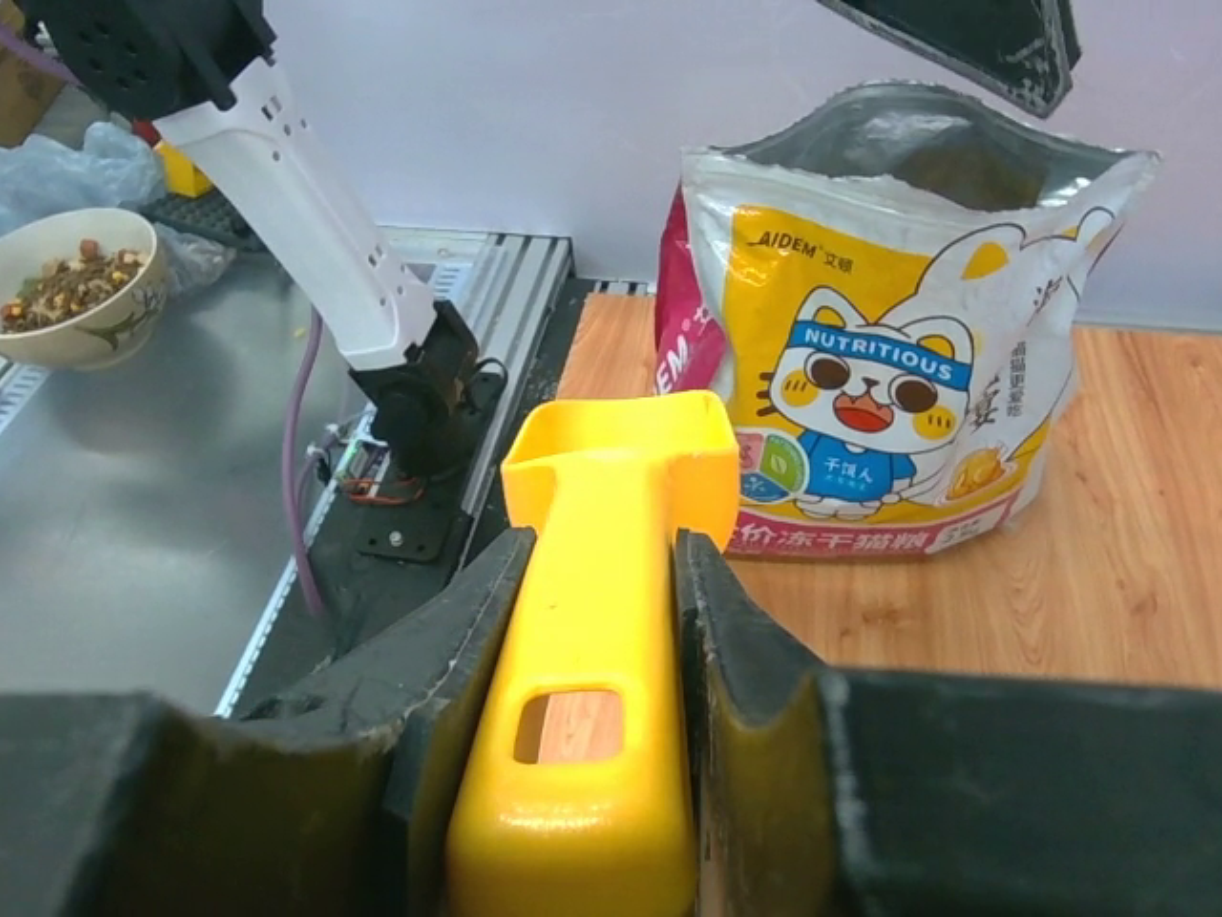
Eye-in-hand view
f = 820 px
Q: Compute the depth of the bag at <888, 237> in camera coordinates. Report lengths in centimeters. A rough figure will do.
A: 40cm
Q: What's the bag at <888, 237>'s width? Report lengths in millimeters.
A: 261mm
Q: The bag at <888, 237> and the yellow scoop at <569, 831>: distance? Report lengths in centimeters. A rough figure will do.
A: 38cm
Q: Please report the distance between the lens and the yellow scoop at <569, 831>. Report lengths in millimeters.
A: 70mm
